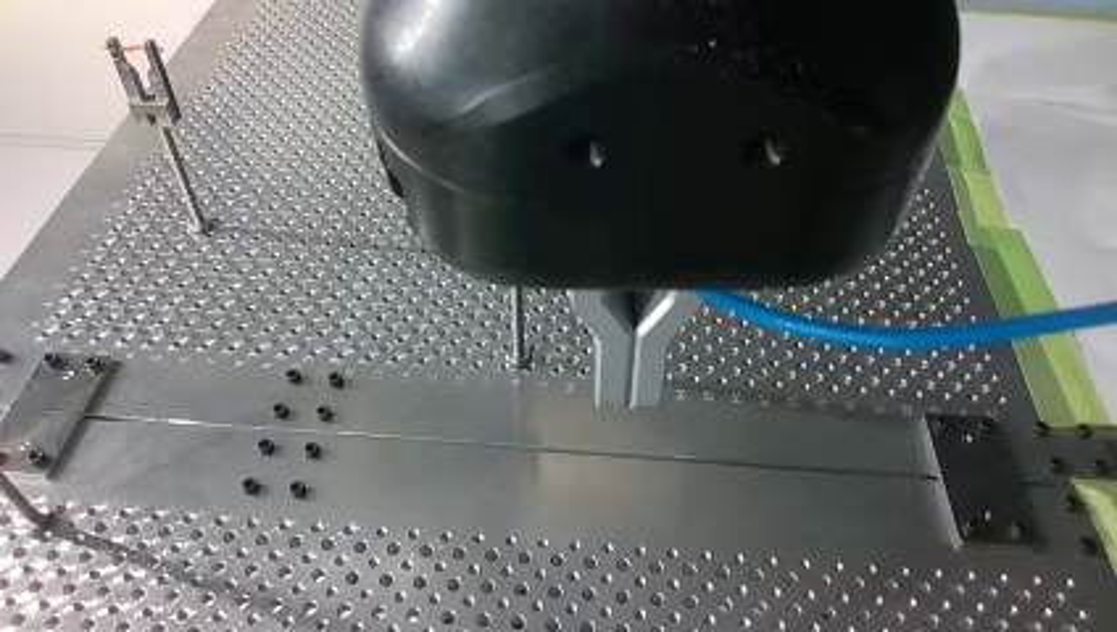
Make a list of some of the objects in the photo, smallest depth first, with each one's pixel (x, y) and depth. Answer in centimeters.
- black metal clamp plate: [38, 433]; 53.2 cm
- metal post with clamp: [156, 104]; 58.3 cm
- thin metal rod: [520, 359]; 58.7 cm
- thin metal rod: [198, 222]; 67.1 cm

